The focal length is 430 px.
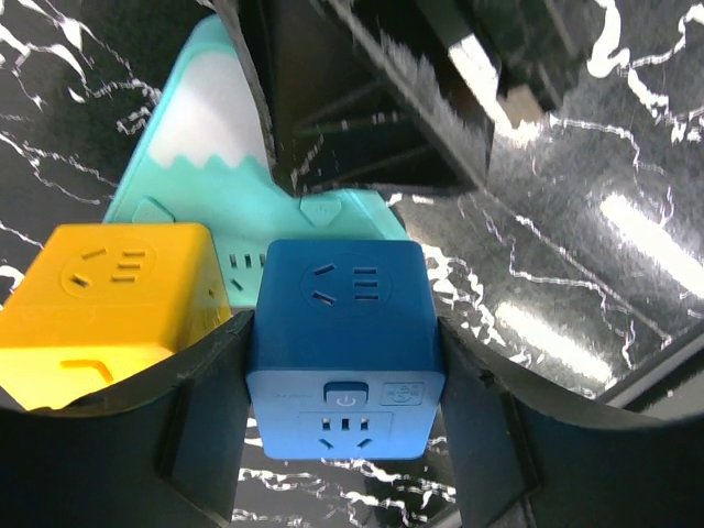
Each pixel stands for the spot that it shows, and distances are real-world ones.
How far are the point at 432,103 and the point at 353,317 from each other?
0.227 ft

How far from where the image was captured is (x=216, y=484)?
98 mm

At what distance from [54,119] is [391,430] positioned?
0.188 meters

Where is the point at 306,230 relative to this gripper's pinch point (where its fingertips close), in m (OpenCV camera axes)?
(-0.017, -0.034, 0.023)

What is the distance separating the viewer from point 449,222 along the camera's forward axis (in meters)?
0.220

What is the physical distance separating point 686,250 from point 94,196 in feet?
1.030

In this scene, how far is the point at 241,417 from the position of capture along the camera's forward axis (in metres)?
0.119

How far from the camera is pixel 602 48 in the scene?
7.16 inches

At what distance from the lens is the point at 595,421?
61 mm

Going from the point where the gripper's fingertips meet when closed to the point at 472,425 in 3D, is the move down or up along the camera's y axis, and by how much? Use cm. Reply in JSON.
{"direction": "down", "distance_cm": 1.8}

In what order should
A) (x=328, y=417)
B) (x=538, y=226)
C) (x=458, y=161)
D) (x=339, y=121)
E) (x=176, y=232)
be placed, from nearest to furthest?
(x=458, y=161) → (x=339, y=121) → (x=328, y=417) → (x=176, y=232) → (x=538, y=226)

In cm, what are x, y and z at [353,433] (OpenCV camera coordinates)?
(0.0, 5.5, 14.1)

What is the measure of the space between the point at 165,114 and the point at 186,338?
7.3cm

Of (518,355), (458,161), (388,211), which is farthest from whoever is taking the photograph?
(518,355)

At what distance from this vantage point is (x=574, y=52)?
2.82 inches

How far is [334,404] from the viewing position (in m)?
0.129

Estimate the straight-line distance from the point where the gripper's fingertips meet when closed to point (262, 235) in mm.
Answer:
53

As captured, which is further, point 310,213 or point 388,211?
point 388,211

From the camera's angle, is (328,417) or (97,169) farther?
(97,169)

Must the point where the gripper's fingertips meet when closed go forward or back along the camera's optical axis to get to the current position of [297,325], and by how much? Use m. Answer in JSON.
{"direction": "back", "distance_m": 0.020}

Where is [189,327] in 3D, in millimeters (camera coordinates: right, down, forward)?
(-55, 20, 143)

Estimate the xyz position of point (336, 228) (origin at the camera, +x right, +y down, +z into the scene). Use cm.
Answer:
(-0.7, -1.6, 17.3)

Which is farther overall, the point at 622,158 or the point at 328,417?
the point at 622,158

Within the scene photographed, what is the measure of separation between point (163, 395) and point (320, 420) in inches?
2.81

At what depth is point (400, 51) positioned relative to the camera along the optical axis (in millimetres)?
78

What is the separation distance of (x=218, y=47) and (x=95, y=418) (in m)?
0.114

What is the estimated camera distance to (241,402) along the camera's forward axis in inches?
4.68
